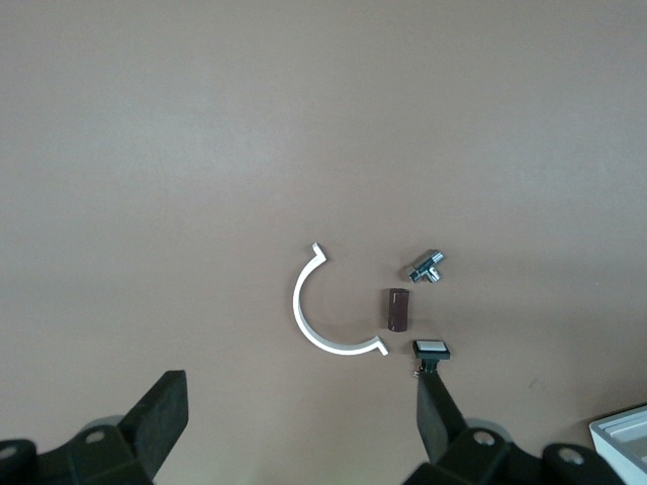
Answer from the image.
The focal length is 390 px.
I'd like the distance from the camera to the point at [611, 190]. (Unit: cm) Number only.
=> 58.0
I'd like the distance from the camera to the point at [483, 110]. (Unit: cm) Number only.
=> 56.6
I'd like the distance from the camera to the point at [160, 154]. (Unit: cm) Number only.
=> 57.8
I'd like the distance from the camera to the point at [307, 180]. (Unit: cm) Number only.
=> 58.2
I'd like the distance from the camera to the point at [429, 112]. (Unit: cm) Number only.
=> 56.7
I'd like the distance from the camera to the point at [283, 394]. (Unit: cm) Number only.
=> 62.7
